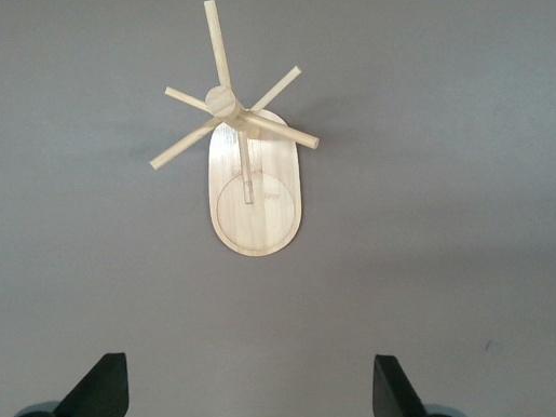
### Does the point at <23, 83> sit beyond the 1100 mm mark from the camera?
no

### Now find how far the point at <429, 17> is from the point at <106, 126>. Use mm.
502 mm

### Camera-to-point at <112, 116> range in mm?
632 mm

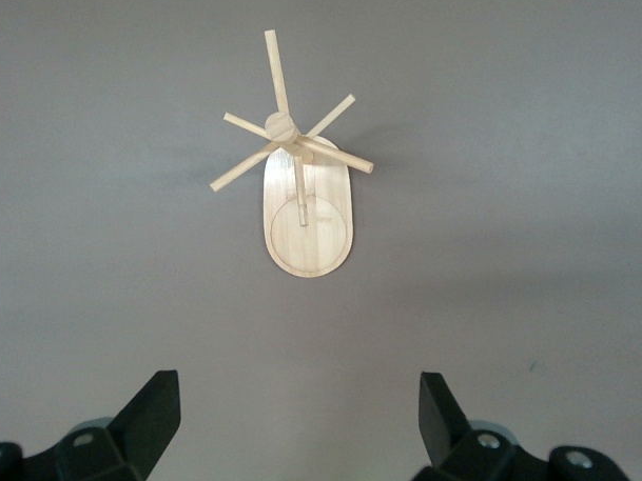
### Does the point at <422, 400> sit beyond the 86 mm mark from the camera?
yes

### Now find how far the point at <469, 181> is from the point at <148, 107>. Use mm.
511 mm

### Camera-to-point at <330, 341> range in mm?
669 mm

